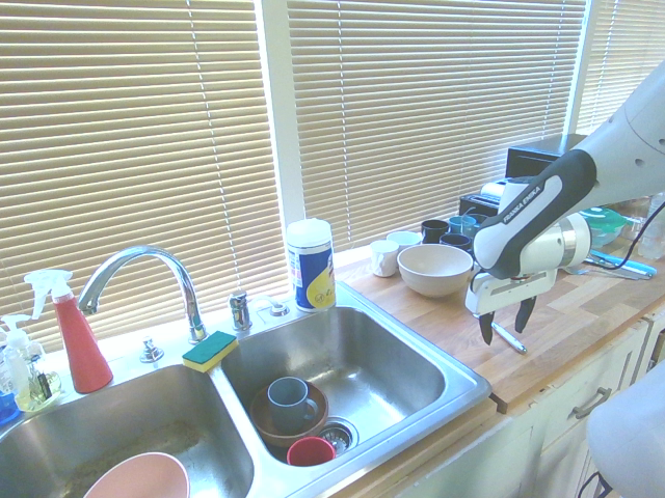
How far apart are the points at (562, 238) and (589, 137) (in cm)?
18.0
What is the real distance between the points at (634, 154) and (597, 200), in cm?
6.6
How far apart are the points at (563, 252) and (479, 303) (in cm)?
19.0
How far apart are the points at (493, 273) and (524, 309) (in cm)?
26.9
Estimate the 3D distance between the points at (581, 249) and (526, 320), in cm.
27.5
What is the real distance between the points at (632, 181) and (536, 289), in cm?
40.2
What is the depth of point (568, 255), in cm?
62.7
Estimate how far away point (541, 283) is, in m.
0.815
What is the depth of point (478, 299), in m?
0.762
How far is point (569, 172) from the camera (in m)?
0.487
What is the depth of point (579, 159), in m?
0.479
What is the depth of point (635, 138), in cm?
43.4
